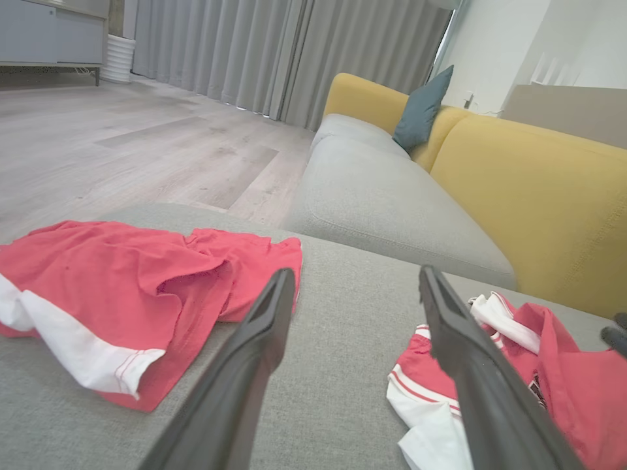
Operator: Depth to the shorts at pixel (100, 280), please.
Robot: ~0.25 meters
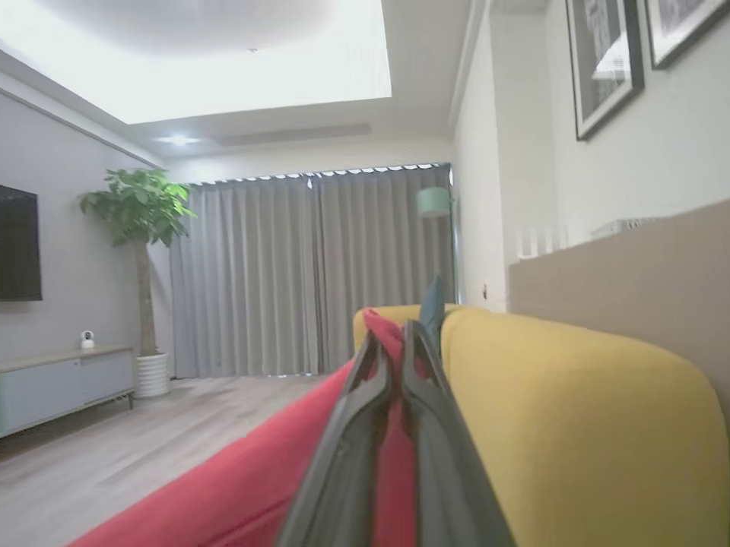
Operator: Depth to the low cabinet at pixel (5, 399), please.
Robot: ~2.01 meters
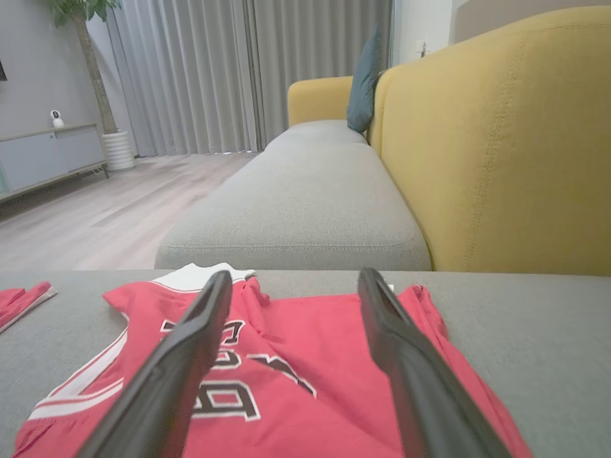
Operator: Depth to the jersey at pixel (296, 368), please.
Robot: ~0.24 meters
